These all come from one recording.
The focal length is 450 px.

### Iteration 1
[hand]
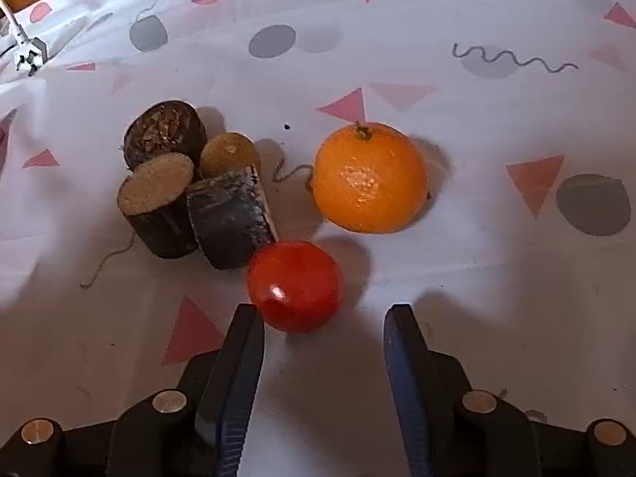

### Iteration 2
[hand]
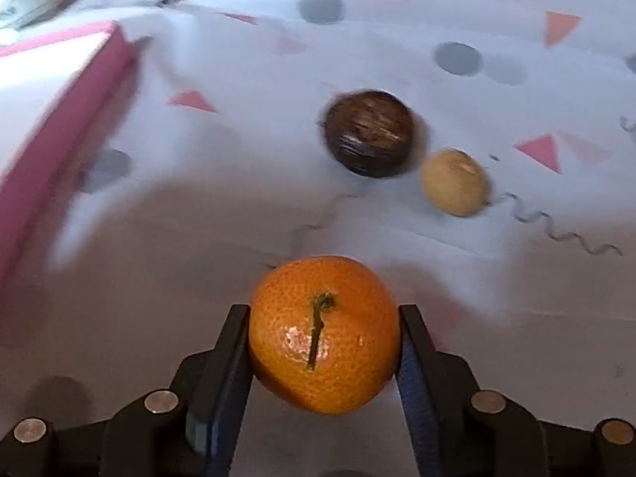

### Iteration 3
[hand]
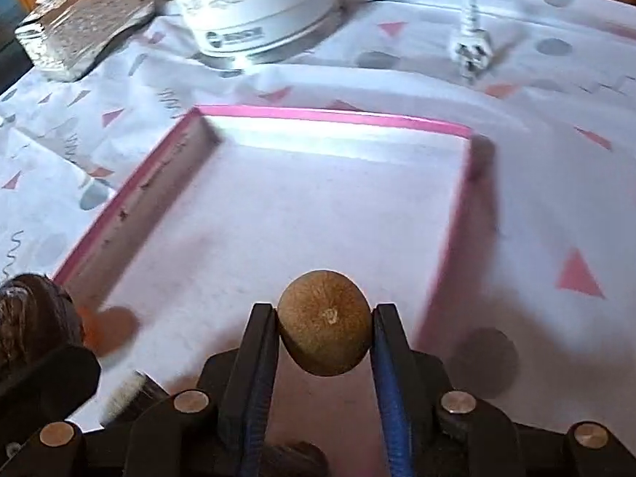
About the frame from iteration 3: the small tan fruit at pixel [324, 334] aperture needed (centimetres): 2.4
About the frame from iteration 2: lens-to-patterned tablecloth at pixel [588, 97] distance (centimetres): 22.9
